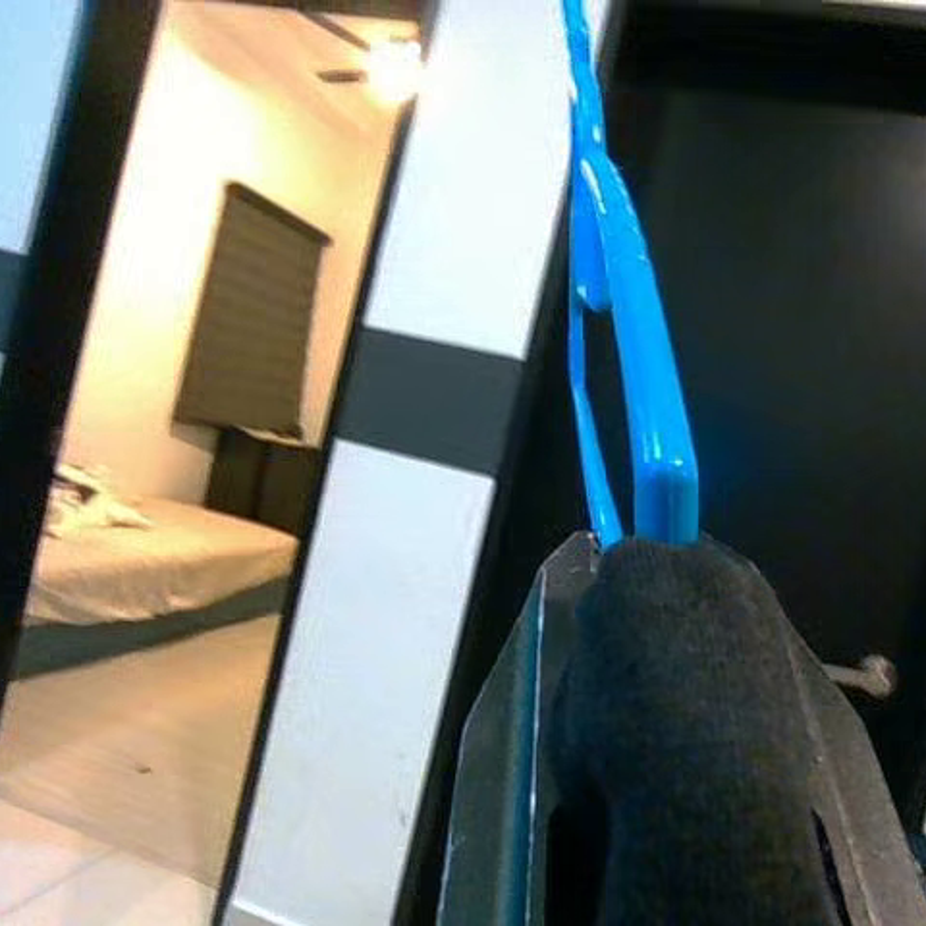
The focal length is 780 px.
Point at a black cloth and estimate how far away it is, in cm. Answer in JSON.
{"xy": [676, 734], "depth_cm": 6.2}
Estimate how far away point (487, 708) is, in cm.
8.3
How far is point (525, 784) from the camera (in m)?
0.071
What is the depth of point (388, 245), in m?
1.429
